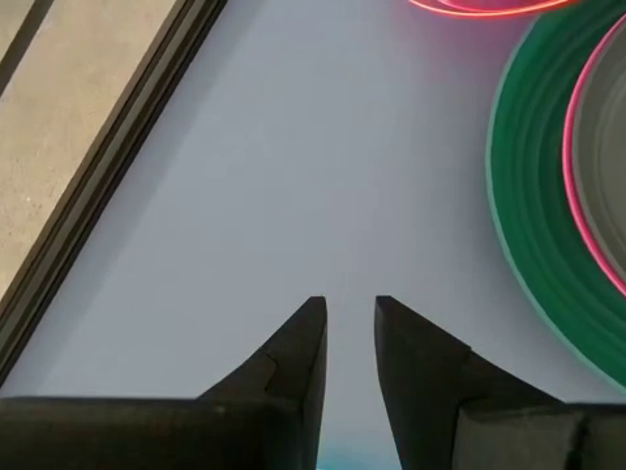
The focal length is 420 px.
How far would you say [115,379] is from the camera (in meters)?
0.272

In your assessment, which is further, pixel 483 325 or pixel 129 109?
pixel 129 109

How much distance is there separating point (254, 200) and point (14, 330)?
0.186 m

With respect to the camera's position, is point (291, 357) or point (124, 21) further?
point (124, 21)

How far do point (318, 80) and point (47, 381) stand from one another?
0.884ft

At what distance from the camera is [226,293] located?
0.263 metres

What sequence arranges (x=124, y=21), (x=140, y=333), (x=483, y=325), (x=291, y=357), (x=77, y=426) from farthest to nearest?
(x=124, y=21) → (x=140, y=333) → (x=483, y=325) → (x=291, y=357) → (x=77, y=426)

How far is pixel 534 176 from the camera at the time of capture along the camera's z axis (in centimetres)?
21.0

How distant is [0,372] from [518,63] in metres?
0.372

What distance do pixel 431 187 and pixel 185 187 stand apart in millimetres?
155

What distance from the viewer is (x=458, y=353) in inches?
2.89

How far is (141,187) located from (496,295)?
0.231 meters

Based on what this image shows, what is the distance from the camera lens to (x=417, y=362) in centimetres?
7.2

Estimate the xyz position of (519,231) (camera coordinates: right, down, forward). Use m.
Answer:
(0.101, -0.002, 0.208)

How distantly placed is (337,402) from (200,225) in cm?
13.8

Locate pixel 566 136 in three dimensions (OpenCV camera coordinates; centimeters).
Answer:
(12.4, -4.8, 20.7)

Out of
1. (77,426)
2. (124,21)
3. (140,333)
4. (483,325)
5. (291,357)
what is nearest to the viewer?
(77,426)

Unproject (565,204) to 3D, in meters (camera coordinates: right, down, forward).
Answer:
(0.123, -0.015, 0.206)

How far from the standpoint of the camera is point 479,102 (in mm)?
244

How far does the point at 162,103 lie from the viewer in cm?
28.3

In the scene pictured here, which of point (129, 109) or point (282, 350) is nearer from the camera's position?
point (282, 350)

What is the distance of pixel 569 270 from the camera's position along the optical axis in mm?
201

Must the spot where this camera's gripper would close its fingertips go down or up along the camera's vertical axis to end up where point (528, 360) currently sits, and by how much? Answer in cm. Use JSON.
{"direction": "down", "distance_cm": 4.7}

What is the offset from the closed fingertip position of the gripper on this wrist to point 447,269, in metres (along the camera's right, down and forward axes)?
(0.067, -0.001, 0.128)

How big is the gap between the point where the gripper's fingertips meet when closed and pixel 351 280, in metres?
0.140

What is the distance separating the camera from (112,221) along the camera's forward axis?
11.17 inches

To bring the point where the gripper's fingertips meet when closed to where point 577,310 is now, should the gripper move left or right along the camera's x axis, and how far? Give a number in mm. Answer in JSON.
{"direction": "right", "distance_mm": 114}
